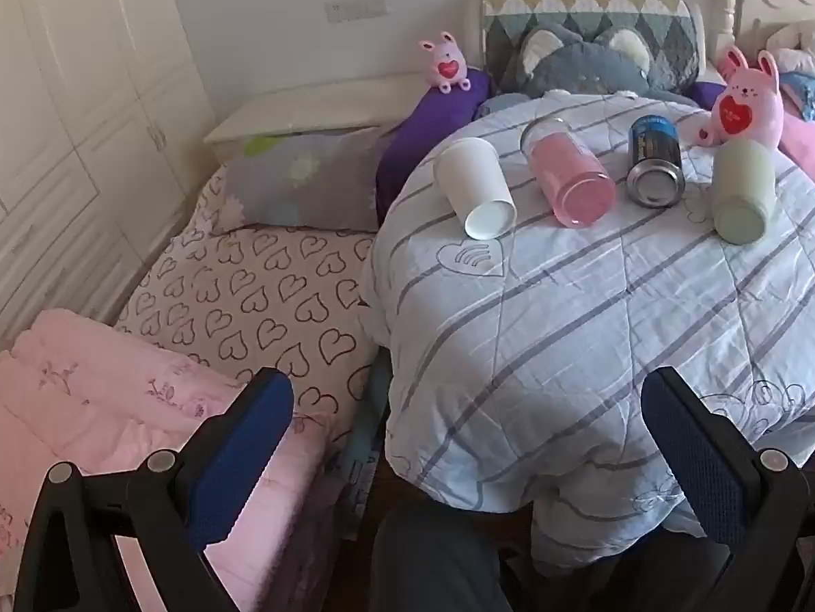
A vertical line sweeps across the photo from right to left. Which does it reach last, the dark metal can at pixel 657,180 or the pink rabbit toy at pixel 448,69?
the pink rabbit toy
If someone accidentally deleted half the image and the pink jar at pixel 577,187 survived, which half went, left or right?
left
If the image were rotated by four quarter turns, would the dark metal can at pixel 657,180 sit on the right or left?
right
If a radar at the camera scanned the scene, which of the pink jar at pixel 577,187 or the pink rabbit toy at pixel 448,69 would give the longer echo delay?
the pink rabbit toy
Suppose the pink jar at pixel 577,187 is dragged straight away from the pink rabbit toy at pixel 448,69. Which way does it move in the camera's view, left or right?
right
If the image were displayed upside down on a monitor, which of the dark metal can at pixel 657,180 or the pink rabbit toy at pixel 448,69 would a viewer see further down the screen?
the pink rabbit toy
